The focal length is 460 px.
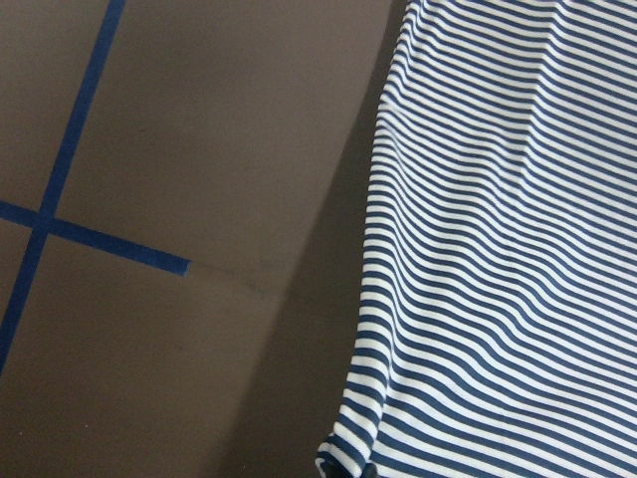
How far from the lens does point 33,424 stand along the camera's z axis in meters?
0.27

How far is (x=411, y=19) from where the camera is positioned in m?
0.27

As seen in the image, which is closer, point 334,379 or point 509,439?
point 509,439

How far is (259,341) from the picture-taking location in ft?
0.87

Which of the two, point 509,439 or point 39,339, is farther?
point 39,339

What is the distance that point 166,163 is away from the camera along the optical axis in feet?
0.91

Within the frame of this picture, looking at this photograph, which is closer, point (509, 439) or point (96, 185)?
point (509, 439)

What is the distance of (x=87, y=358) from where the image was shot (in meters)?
0.27

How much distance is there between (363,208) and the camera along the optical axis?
26.6 cm

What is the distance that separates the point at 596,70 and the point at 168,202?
0.26 m

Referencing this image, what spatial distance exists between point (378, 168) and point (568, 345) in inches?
5.40

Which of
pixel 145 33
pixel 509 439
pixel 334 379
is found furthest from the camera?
pixel 145 33

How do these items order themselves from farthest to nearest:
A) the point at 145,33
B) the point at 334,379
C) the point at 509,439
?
the point at 145,33, the point at 334,379, the point at 509,439

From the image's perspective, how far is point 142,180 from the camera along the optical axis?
0.28m

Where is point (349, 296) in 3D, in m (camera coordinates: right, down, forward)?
(0.018, 0.031, 0.264)

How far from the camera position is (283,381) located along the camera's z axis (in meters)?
0.26

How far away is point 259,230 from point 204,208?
0.116ft

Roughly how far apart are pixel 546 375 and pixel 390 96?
17.4 cm

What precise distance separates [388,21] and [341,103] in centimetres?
5.6

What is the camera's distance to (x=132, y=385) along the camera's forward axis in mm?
268

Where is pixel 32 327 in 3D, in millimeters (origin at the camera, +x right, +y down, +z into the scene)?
(-170, 51, 273)

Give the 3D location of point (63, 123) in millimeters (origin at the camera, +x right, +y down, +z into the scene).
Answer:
(-156, -72, 282)

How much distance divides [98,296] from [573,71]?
30.9cm
